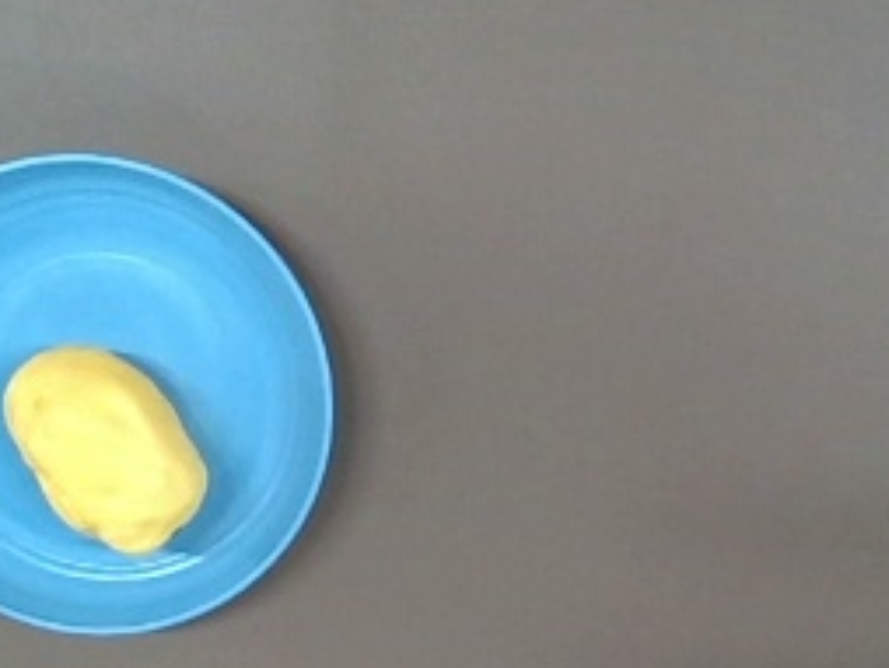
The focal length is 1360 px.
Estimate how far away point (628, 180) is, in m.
0.55
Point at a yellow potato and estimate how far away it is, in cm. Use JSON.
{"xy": [110, 449], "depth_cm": 52.7}
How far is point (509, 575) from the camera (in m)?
0.59
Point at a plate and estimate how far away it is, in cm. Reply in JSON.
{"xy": [47, 253], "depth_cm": 55.2}
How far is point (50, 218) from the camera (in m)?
0.55
